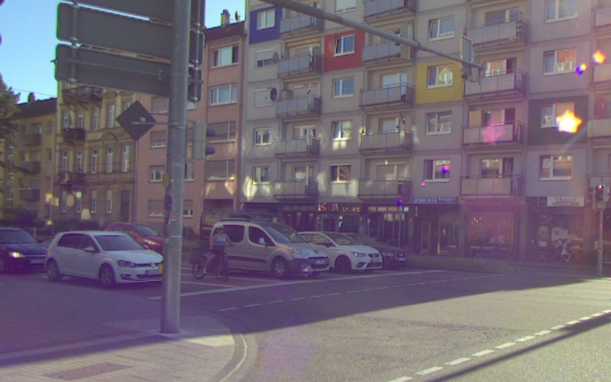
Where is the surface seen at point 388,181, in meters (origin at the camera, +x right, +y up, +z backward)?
(5.22, 0.56, -41.75)

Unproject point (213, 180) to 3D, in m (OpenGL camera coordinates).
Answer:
(-7.21, 0.71, -53.31)

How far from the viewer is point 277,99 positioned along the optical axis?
1937 inches

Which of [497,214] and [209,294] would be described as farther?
[497,214]

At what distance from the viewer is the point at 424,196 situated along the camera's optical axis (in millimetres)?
40879

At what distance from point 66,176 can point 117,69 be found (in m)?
58.7

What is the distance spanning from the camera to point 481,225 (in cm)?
4689

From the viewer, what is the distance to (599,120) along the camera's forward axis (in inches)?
1333

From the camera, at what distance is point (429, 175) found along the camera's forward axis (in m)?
41.5

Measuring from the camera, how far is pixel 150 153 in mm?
59034

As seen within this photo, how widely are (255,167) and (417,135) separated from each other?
572 inches

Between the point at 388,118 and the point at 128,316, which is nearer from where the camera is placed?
the point at 128,316

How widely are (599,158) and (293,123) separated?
72.0ft

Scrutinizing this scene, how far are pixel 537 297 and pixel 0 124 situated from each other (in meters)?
66.9

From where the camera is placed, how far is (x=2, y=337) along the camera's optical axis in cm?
929

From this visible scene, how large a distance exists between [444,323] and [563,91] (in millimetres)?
28588

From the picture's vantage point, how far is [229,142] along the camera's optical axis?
52290 mm

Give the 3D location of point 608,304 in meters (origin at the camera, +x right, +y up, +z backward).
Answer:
(6.22, -2.23, -13.32)

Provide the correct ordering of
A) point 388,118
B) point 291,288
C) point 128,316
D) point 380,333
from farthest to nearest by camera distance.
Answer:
1. point 388,118
2. point 291,288
3. point 128,316
4. point 380,333

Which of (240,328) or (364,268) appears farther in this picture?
(364,268)

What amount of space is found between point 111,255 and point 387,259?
1116 cm

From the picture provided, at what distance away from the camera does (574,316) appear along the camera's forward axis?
11.5 m

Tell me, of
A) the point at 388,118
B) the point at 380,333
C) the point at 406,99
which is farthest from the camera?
the point at 388,118
